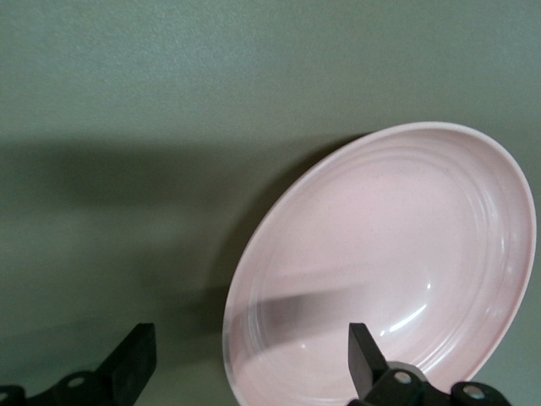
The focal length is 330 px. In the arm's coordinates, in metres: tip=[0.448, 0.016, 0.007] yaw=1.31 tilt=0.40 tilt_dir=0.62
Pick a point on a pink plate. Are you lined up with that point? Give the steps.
Pink plate: pixel (397, 244)
Going straight down, the gripper lands at: (249, 321)
Error right in the image ≈ 0.093 m
Error up in the image ≈ 0.026 m
Image right, in the arm's axes = (cos(yaw), sin(yaw)) = (cos(1.31), sin(1.31)) = (0.258, 0.966)
Image up, in the arm's axes = (-sin(yaw), cos(yaw)) = (-0.966, 0.258)
Move = error right * image right + error up * image up = 0.093 * (0.258, 0.966) + 0.026 * (-0.966, 0.258) = (-0.001, 0.097) m
Target = tip + move = (0.448, 0.016) + (-0.001, 0.097) = (0.447, 0.113) m
Length of the move = sqrt((-0.001)^2 + 0.097^2) = 0.097 m
Lined up (within 0.02 m)? 0.097 >= 0.02, so no
